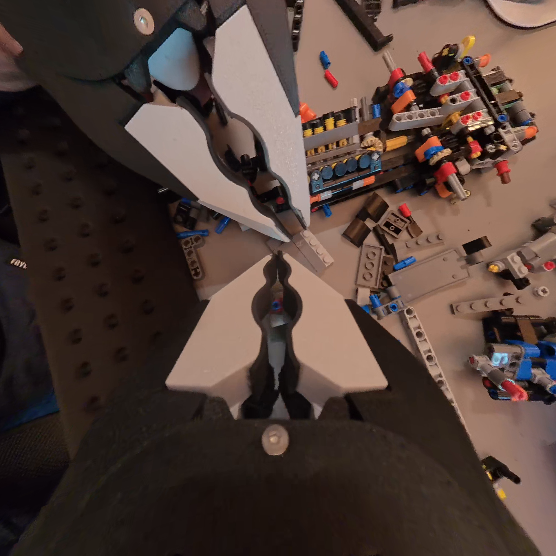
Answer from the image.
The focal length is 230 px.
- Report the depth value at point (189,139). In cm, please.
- It's about 11 cm away.
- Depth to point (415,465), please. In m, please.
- I'd say 0.05 m.
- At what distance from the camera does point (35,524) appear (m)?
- I'd estimate 0.04 m.
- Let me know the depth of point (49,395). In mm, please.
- Roughly 296 mm from the viewpoint.
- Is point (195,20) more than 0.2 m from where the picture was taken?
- no
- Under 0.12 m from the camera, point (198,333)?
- yes
